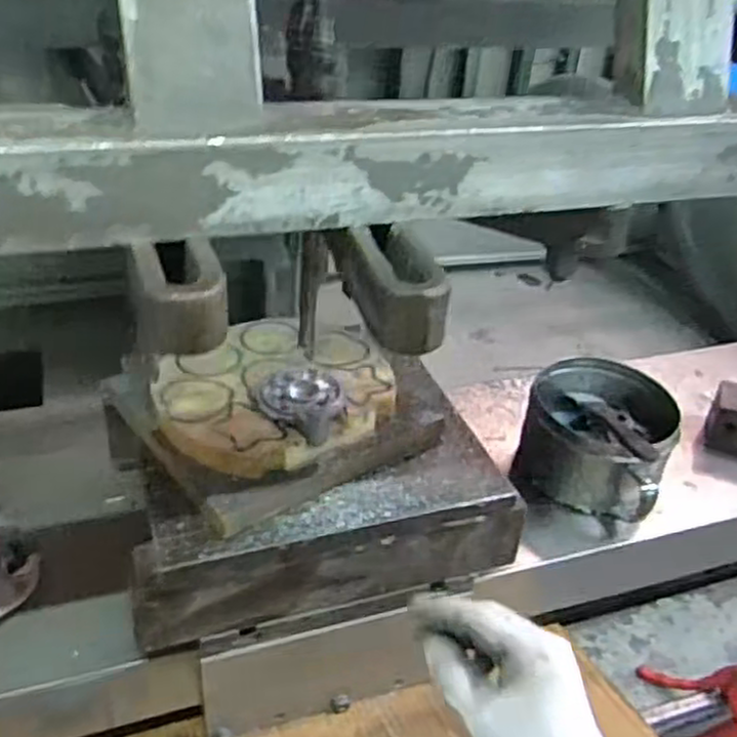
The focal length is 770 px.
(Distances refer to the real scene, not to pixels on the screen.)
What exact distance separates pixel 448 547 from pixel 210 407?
199 millimetres

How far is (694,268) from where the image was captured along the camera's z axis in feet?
4.158

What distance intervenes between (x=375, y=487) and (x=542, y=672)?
17.2 cm

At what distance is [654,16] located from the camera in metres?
0.360

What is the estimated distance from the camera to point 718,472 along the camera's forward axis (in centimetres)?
79.7

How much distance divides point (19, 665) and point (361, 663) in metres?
0.258

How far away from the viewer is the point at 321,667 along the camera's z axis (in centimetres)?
62.8

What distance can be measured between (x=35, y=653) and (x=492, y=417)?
1.525 ft

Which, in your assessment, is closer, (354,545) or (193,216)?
(193,216)

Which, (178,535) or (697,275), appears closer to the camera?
(178,535)

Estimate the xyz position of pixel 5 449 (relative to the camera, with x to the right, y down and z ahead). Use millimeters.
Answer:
(-432, 96, 921)

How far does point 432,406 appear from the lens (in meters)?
0.610

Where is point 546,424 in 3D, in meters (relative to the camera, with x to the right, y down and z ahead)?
(0.158, 0.050, 0.686)

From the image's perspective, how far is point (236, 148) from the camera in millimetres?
294

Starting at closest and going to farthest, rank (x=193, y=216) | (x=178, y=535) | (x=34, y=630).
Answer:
(x=193, y=216) → (x=178, y=535) → (x=34, y=630)

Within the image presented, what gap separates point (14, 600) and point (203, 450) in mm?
189

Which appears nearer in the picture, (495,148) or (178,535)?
(495,148)

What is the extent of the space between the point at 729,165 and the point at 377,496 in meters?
0.299

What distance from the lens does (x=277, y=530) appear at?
0.510 meters

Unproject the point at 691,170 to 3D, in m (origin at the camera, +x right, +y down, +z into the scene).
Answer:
(0.157, -0.096, 0.377)

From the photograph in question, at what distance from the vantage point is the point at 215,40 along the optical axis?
29.9cm

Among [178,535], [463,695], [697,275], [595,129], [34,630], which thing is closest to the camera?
[595,129]

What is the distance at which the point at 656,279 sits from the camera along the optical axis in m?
1.342
